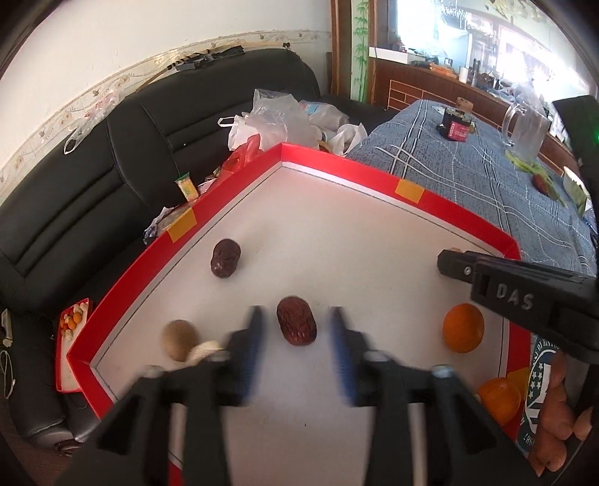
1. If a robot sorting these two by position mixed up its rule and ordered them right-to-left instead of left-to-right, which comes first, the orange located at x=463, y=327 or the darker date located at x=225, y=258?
the orange
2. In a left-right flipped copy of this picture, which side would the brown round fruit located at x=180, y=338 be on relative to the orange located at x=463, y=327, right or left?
right
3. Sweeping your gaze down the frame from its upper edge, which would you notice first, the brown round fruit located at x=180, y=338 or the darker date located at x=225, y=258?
the darker date
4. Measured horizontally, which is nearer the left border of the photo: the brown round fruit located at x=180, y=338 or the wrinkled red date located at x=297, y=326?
the brown round fruit
